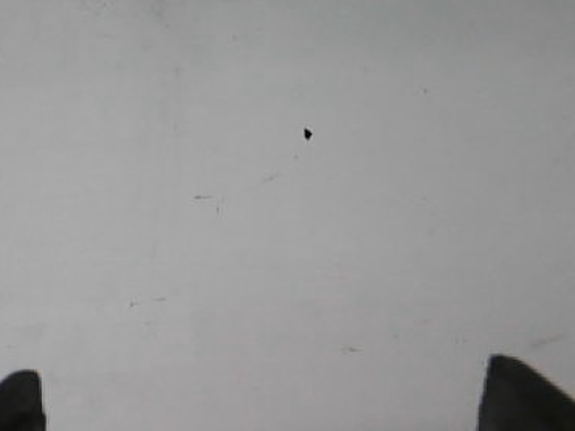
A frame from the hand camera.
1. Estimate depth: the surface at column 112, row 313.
Approximately 32.3 cm.
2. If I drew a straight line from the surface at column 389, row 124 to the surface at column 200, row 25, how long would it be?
Approximately 10.3 cm.
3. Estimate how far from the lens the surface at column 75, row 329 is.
Approximately 32.0 cm.
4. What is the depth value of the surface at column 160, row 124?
Approximately 35.1 cm.
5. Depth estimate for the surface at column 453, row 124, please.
Approximately 35.9 cm.
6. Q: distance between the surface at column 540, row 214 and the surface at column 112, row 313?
Approximately 19.4 cm.
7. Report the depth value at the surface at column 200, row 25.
Approximately 36.8 cm.
